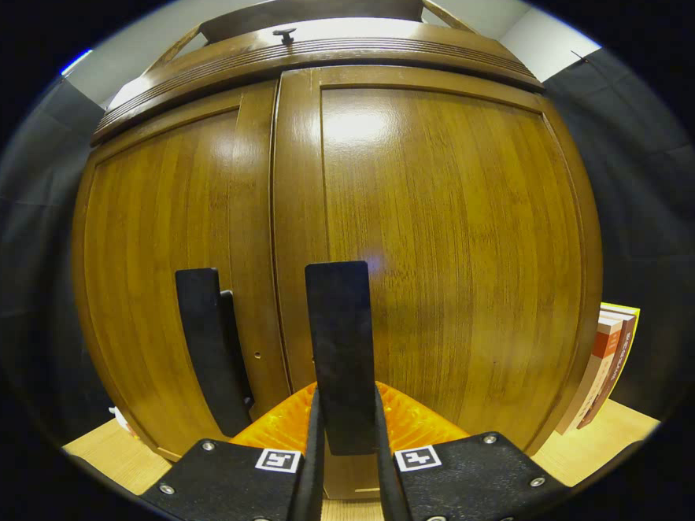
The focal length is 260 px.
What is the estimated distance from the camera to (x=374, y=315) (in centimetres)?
15.9

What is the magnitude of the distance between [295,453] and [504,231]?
192 mm

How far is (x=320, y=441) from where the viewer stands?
0.268ft

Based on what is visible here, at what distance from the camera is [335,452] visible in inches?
4.34

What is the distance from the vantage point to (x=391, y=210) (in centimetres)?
16.0

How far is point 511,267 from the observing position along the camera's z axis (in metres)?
0.156

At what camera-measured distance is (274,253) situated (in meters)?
0.163

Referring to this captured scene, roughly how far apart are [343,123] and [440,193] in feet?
0.304

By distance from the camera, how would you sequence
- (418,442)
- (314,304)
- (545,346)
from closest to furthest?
(418,442) → (314,304) → (545,346)

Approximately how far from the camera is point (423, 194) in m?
0.159

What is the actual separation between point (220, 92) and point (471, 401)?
386 mm

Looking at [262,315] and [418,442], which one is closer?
[418,442]

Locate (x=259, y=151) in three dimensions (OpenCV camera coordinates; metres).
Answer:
(-0.066, -0.094, 0.166)

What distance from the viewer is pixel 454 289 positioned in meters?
0.158

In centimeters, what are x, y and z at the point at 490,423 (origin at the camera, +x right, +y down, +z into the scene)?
(13.2, 16.7, 15.6)

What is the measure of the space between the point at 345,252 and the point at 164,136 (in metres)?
0.221

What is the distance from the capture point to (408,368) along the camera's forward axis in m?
0.158

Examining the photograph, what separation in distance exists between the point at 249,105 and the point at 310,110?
0.059 meters

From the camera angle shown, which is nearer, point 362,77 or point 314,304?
point 314,304

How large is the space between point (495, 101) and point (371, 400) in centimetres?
28.5

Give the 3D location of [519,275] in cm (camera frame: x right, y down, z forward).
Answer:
(12.9, 1.1, 15.6)

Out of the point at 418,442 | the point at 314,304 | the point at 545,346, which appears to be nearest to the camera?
the point at 418,442

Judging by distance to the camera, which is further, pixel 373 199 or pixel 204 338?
pixel 373 199
